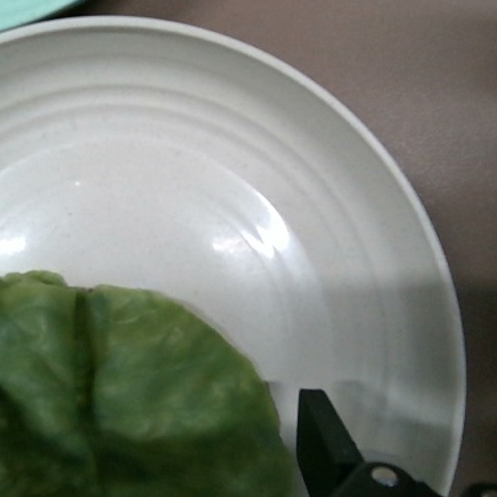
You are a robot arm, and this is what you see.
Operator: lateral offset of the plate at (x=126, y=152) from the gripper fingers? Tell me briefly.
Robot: Around 0.6cm to the left.
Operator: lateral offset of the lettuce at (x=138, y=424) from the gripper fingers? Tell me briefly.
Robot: Around 0.1cm to the left.
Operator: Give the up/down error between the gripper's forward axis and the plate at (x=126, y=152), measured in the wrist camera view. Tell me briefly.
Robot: That's 8.3cm up, gripper frame.
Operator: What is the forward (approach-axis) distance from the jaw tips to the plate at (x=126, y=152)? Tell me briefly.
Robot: That'd be 0.6cm.
